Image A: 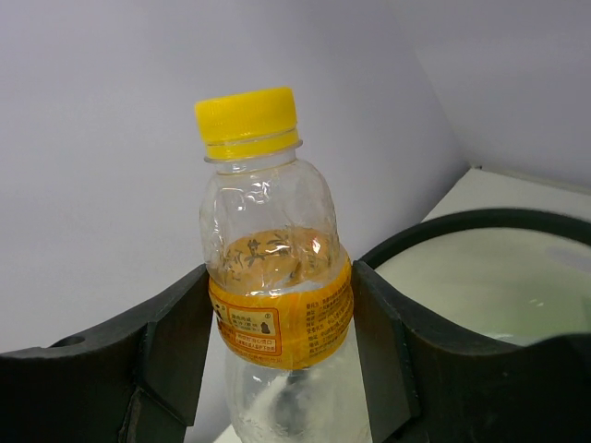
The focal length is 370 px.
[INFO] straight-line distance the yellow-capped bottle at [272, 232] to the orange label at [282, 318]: 3 cm
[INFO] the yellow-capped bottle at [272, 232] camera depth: 12 cm
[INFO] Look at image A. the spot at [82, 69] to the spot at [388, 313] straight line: 41 cm
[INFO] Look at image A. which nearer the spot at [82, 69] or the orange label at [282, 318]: The orange label at [282, 318]
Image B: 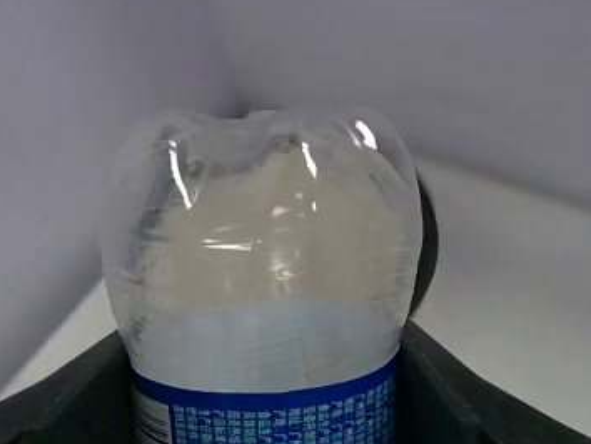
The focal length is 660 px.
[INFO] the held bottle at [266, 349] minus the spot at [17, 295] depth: -57 cm
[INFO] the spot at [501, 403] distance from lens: 9 cm
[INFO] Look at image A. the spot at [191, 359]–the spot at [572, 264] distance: 18 cm
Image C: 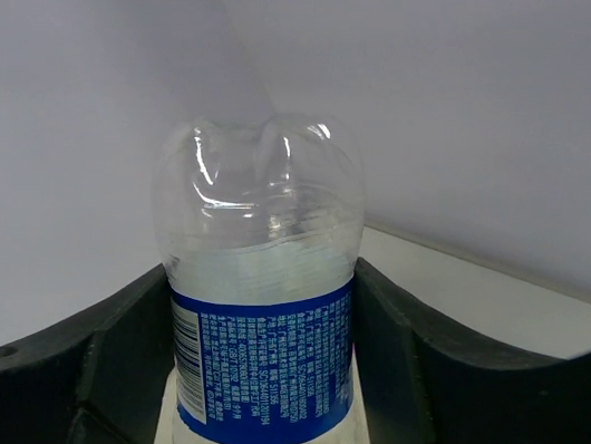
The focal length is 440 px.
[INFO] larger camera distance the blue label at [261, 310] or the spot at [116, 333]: The blue label at [261, 310]
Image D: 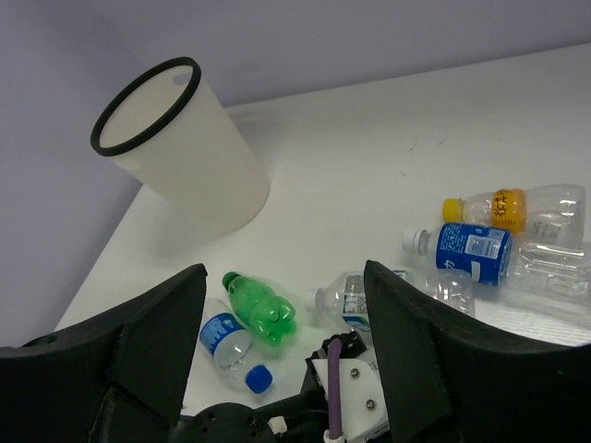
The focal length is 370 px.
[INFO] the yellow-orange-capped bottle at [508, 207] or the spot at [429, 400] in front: The spot at [429, 400]
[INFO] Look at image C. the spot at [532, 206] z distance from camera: 42 cm
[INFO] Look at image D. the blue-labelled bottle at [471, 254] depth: 38 cm
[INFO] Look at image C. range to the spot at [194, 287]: 11 cm
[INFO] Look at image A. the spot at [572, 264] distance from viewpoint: 18 cm
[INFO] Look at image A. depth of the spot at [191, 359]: 11 cm
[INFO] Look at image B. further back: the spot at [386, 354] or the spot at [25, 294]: The spot at [25, 294]
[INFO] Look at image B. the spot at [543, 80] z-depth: 57 cm
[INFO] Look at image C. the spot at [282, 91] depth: 58 cm
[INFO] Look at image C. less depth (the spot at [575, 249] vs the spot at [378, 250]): The spot at [575, 249]
